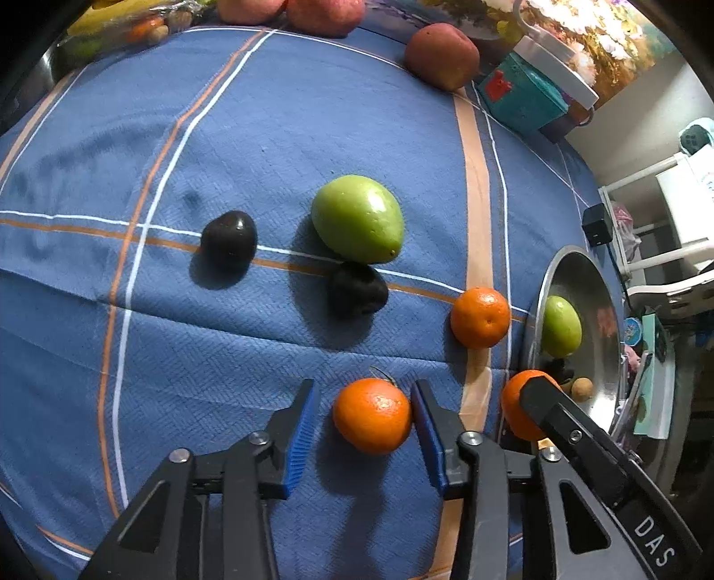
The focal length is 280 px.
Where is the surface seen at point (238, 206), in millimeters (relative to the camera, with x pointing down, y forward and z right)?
(-55, 122, -63)

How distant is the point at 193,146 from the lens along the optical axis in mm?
113

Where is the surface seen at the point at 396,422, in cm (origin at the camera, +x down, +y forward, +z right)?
(4.4, 10.5, 1.4)

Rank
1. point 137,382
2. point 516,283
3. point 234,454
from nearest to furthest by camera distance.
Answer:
point 234,454
point 137,382
point 516,283

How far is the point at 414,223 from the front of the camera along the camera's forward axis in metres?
0.16

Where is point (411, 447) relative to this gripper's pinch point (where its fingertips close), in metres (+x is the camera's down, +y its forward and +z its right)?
(0.041, 0.010, 0.028)

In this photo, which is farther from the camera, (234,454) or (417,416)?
(417,416)

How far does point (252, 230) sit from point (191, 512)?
0.11m

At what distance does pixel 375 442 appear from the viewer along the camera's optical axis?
0.337 feet

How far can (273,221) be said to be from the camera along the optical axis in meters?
0.13

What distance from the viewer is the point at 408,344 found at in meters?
0.15

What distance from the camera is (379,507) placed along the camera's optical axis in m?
0.13

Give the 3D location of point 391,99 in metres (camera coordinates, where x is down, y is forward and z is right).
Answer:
(-0.172, 0.168, 0.024)

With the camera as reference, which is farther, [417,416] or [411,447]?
[411,447]

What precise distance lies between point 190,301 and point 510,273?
210 millimetres

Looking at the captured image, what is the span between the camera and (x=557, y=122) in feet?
0.85

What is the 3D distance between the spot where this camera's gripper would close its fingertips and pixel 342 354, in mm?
17

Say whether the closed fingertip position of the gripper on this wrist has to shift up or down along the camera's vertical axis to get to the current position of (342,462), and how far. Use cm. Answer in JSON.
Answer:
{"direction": "down", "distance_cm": 4.1}

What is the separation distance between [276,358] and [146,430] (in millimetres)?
78

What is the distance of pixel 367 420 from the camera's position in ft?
0.34

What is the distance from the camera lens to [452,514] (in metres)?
0.14

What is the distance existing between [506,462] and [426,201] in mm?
152

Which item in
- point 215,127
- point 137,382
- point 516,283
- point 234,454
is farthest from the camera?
point 516,283

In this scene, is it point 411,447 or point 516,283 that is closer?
point 411,447

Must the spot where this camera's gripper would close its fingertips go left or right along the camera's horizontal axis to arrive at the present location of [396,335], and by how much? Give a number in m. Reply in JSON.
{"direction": "right", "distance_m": 0.019}

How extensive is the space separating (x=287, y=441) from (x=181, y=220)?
115mm

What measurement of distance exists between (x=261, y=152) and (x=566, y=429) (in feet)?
0.66
